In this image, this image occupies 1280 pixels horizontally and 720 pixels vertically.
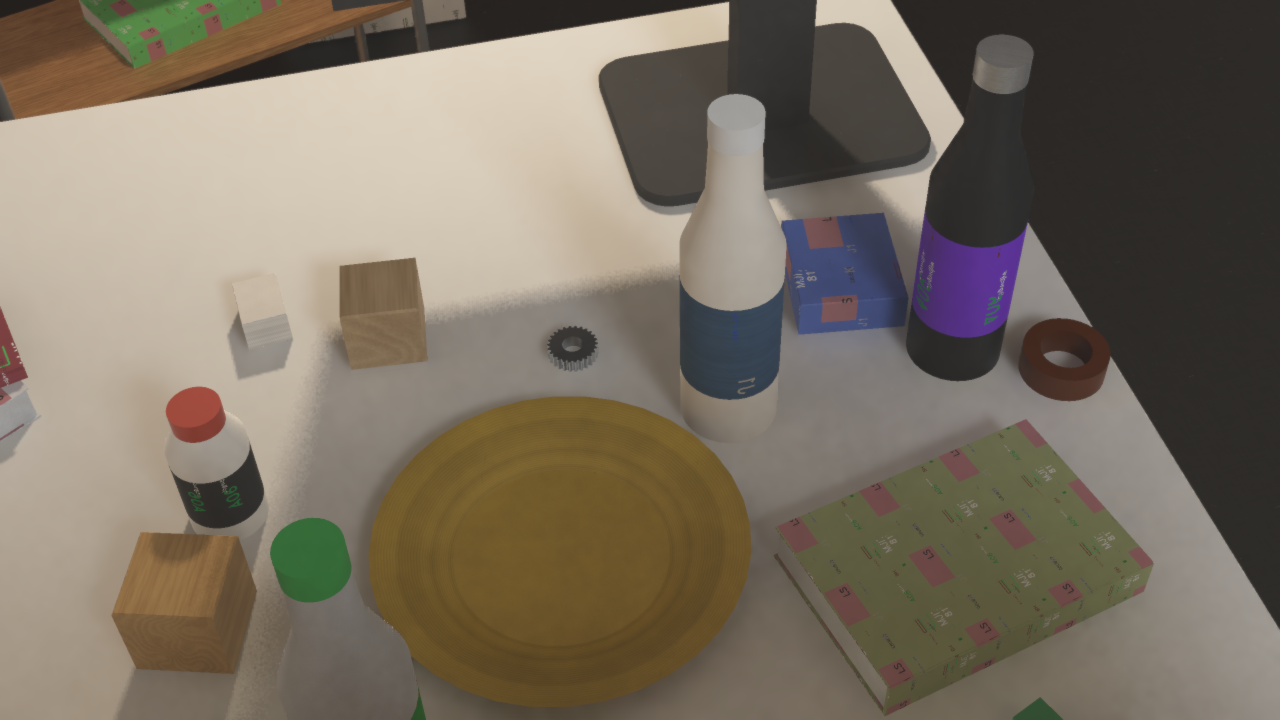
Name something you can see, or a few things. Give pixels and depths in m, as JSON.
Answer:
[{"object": "monitor", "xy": [775, 70], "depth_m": 1.123}, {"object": "bottle", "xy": [974, 223], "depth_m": 0.907}]

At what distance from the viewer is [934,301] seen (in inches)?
37.98

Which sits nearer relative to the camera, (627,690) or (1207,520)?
(627,690)

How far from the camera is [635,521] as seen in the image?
0.930 metres

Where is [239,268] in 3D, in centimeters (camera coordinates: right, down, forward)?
(-27.4, -6.3, 108.9)

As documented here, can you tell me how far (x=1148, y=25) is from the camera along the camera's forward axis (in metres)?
2.624

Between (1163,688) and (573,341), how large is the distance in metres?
0.413

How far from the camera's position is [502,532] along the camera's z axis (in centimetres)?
92.7

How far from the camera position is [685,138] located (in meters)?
1.157

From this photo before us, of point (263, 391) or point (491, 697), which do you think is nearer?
point (491, 697)

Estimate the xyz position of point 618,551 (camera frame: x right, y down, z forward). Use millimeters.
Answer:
(-12, 110, 916)

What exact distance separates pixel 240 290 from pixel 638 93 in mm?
339

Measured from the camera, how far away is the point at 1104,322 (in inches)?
85.33

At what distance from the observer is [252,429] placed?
990 mm

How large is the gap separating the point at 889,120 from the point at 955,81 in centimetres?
143.1

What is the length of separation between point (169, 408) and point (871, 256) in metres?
0.453

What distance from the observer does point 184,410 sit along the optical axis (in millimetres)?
875

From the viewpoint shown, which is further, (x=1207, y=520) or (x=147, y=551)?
(x=1207, y=520)
